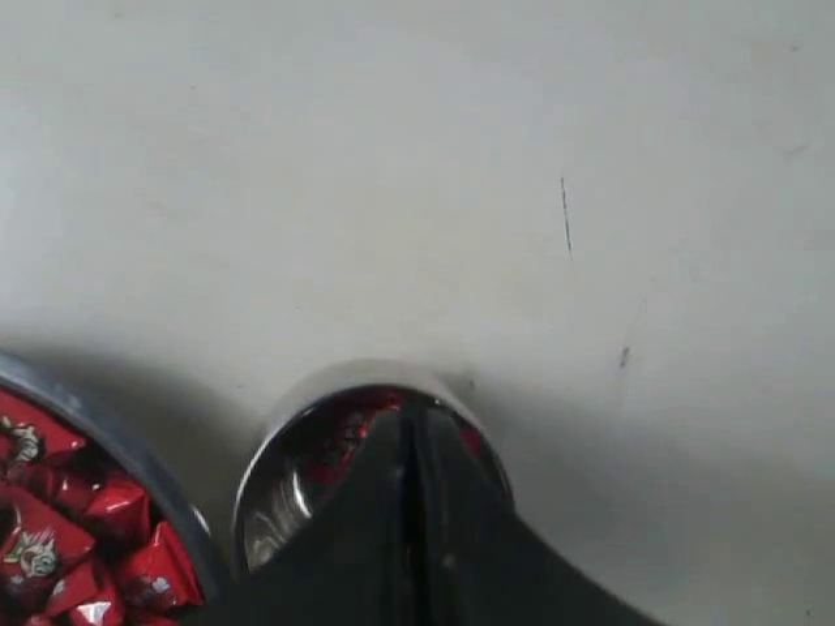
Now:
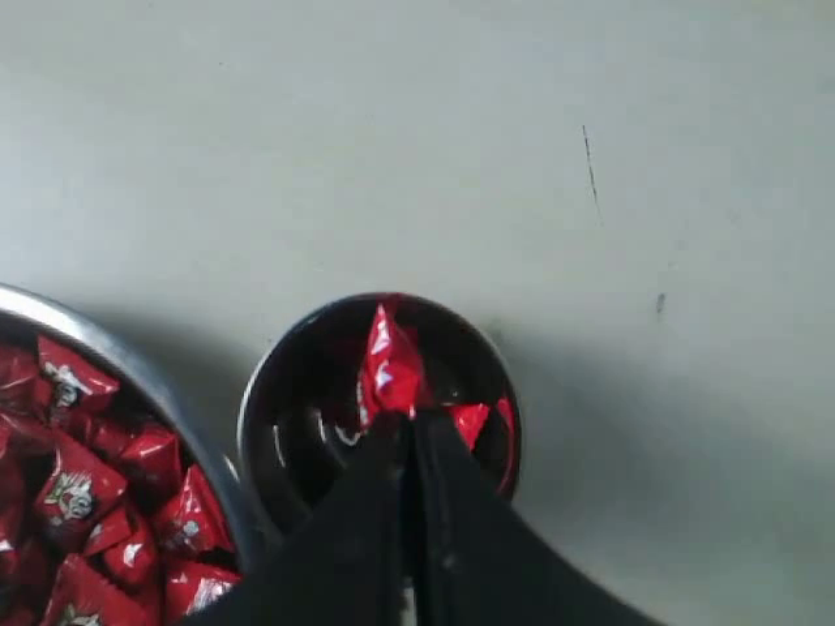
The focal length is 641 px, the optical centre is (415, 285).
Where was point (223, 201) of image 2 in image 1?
[194, 238]
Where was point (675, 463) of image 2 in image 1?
[630, 511]
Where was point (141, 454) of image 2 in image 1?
[108, 510]
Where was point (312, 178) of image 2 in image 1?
[289, 218]
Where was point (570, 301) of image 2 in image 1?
[541, 353]
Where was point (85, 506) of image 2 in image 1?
[49, 565]
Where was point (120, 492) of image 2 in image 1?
[86, 550]
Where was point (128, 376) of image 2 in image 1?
[97, 435]
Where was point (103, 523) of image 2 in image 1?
[67, 580]
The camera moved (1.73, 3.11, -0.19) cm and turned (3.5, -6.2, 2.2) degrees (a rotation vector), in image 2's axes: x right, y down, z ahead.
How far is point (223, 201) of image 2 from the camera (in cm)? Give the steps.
Match in image 1: (194, 238)
Lens distortion: small
Corrected for the turn = (194, 238) rotated by (-3.5, 6.2, -2.2) degrees = (269, 285)
Disparity in y = 285 - 201 = 84 px
Pixels from centre = 285 - 285 = 0 px
Depth = (focal length × move down - pixels from centre × move ahead) / disparity = (641 × 3.11 - 0 × (-0.19)) / 84 = (1993.51 - 0) / 84 = 1993.51 / 84 = 23.7 cm
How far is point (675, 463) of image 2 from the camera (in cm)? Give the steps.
Match in image 1: (630, 511)
Lens distortion: small
Corrected for the turn = (630, 511) rotated by (-3.5, 6.2, -2.2) degrees = (727, 557)
Disparity in y = 557 - 463 = 94 px
Pixels from centre = 557 - 285 = 272 px
Depth = (focal length × move down - pixels from centre × move ahead) / disparity = (641 × 3.11 - 272 × (-0.19)) / 94 = (1993.51 - (-51.68)) / 94 = 2045.19 / 94 = 21.8 cm
